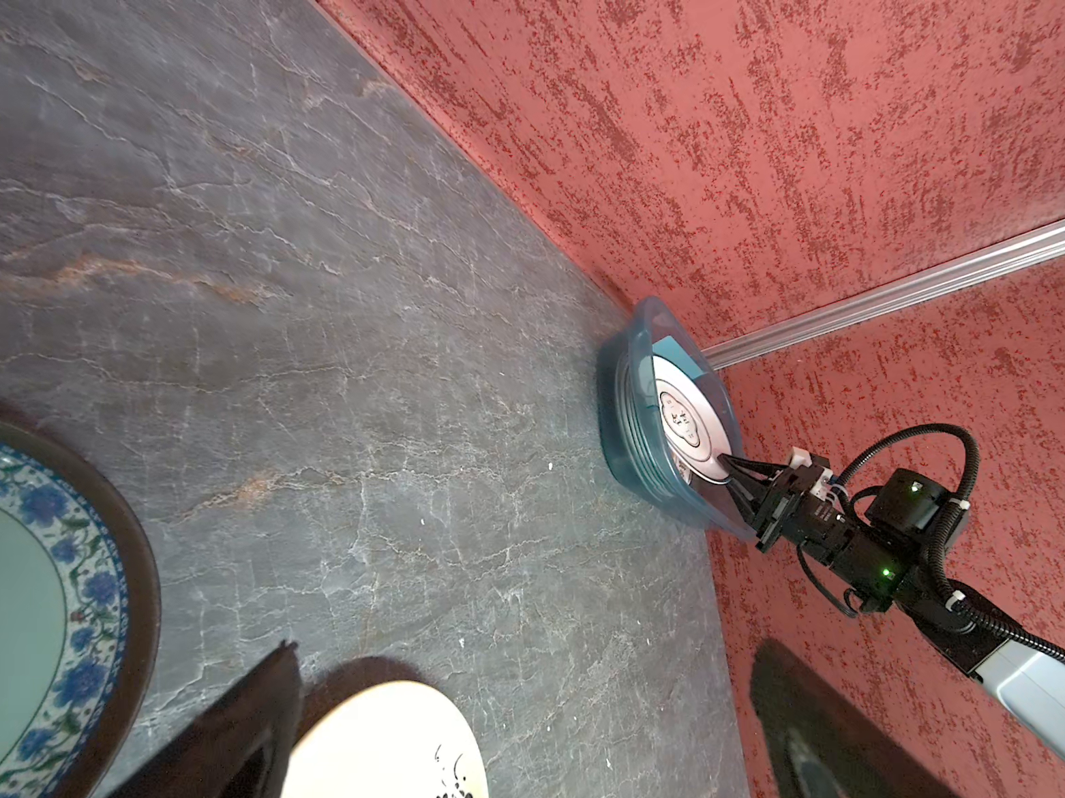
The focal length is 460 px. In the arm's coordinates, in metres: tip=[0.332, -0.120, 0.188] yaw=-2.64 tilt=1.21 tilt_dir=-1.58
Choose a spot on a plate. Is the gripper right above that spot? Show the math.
Plate: pixel (16, 566)
Spot straight below the gripper: (179, 674)
Offset right in the picture ~ -0.061 m
Offset up in the picture ~ 0.032 m
Picture right, in the arm's axes = (cos(yaw), sin(yaw)) = (cos(-2.64), sin(-2.64)) = (-0.877, -0.481)
Picture up, in the arm's axes = (-sin(yaw), cos(yaw)) = (0.481, -0.877)
Move = offset right * picture right + offset up * picture up = -0.061 * (-0.877, -0.481) + 0.032 * (0.481, -0.877) = (0.069, 0.001) m
Goal = tip + move = (0.332, -0.120) + (0.069, 0.001) = (0.401, -0.119) m
Length of the move = sqrt(0.069**2 + 0.001**2) = 0.069 m
Lined up (within 0.02 m)? 0.069 >= 0.02, so no
